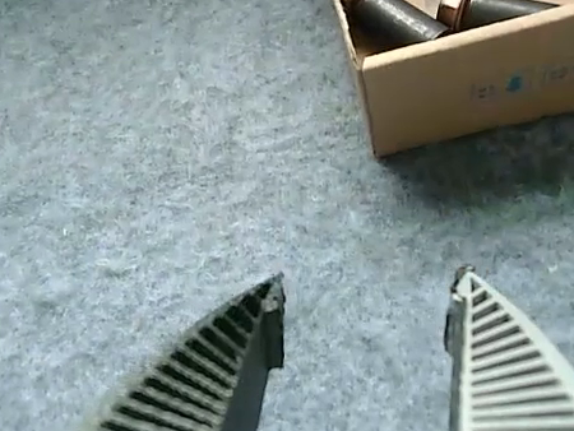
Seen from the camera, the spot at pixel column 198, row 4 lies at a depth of 25.7 centimeters.
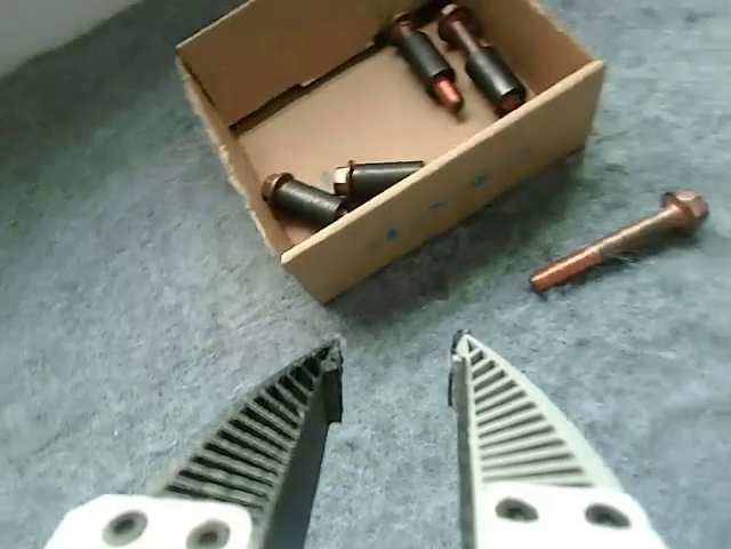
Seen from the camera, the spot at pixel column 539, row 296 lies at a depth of 22.5 centimeters.
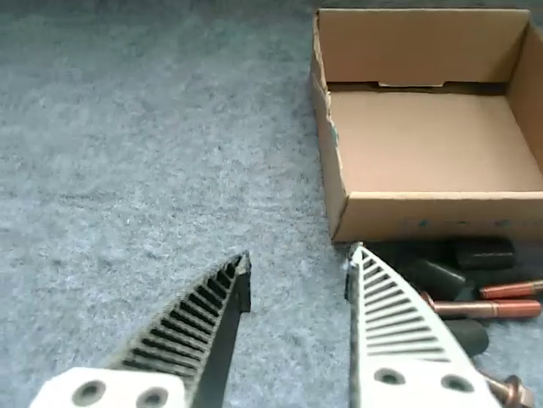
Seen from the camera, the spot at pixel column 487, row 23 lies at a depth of 26.4 centimeters.
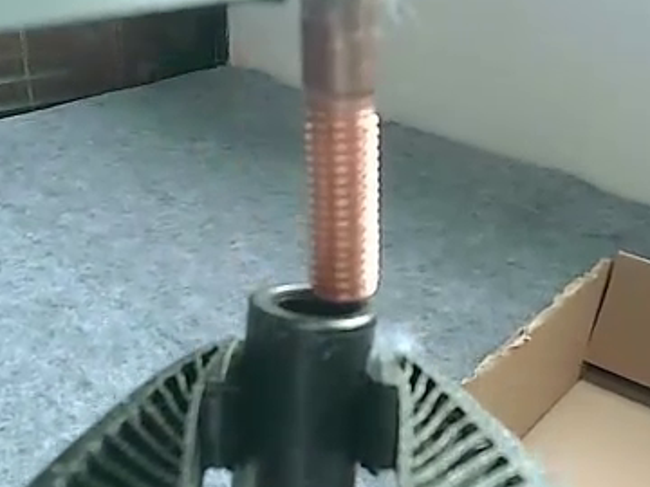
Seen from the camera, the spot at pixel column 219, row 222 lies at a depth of 49.0 centimeters.
